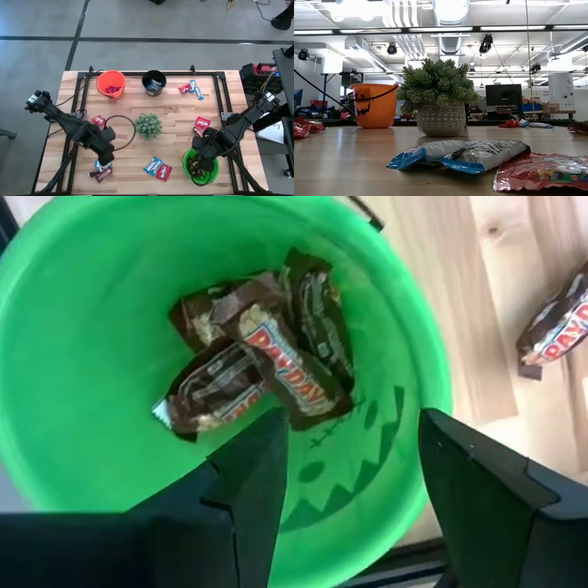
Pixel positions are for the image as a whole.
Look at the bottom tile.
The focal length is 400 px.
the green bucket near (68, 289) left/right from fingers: 10.9cm left
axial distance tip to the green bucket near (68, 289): 5.6cm
